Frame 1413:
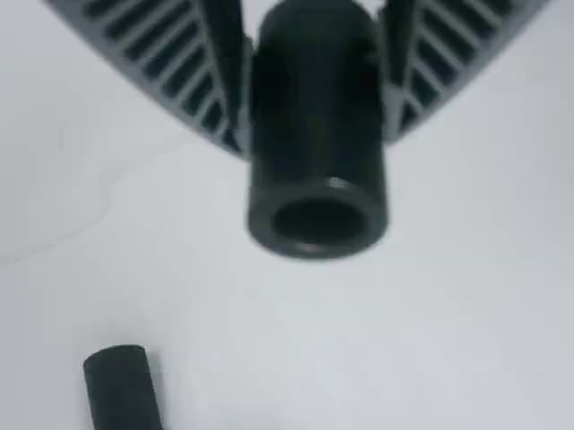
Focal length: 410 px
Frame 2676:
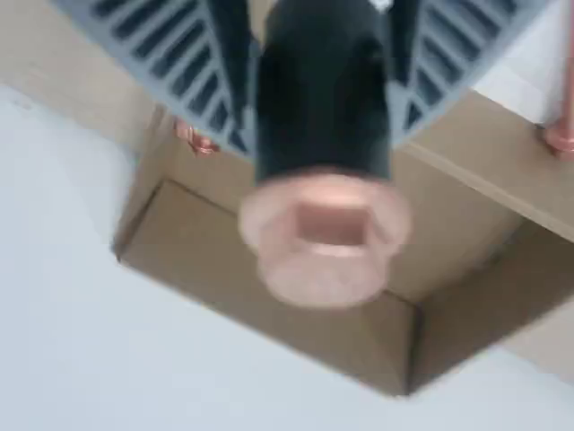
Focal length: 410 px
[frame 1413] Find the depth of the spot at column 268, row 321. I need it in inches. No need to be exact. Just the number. 10
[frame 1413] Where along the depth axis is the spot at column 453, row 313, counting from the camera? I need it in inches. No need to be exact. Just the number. 11
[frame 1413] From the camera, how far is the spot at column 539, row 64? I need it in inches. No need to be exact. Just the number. 10
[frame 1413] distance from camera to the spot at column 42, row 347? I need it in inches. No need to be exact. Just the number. 10
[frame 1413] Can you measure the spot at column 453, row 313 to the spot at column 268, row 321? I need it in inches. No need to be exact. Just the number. 5
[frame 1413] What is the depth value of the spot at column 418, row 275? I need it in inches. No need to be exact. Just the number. 11
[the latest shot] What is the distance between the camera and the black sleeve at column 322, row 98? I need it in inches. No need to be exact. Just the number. 4
